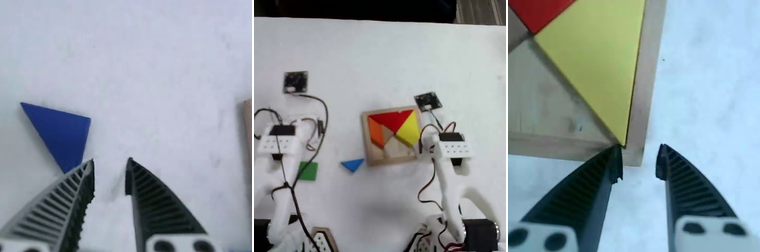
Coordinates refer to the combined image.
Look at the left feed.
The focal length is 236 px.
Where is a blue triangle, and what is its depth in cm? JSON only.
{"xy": [59, 131], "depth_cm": 14.9}
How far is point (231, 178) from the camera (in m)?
0.160
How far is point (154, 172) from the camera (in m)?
0.157
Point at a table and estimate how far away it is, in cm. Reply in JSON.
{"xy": [160, 53], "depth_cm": 16.2}
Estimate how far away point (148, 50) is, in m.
0.162
